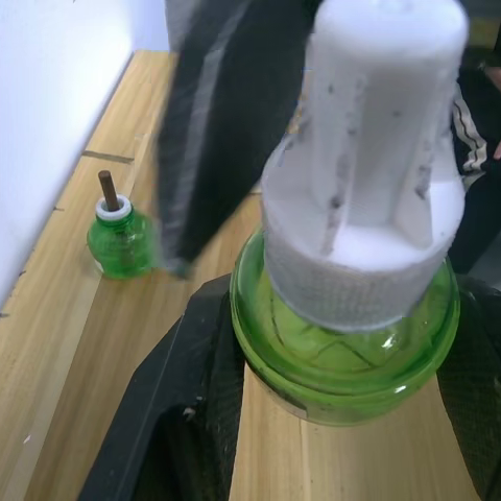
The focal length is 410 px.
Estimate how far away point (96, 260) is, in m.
0.298
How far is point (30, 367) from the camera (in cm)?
26.1
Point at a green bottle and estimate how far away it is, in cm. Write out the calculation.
Position in the image: (333, 378)
Endpoints: (233, 319), (445, 353)
Apparent size = sqrt((445 - 233)^2 + (353 - 319)^2) = 215 px
True size: about 3.7 cm
Distance = focal length * true size / apparent size = 410 * 3.7 / 215 = 7.1 cm
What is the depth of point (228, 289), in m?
0.076
